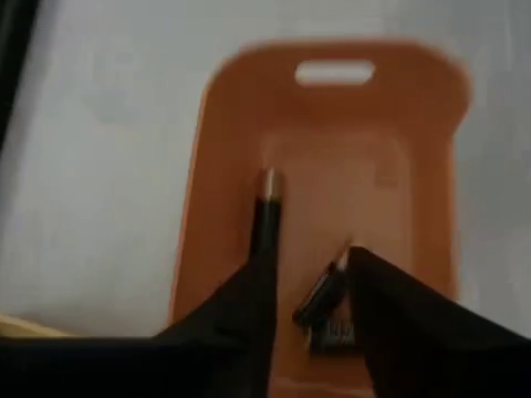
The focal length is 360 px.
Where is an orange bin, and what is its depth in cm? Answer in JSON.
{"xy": [424, 166], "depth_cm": 16.2}
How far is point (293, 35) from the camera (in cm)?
20.8
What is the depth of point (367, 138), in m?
0.181
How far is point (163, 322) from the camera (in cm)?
17.9
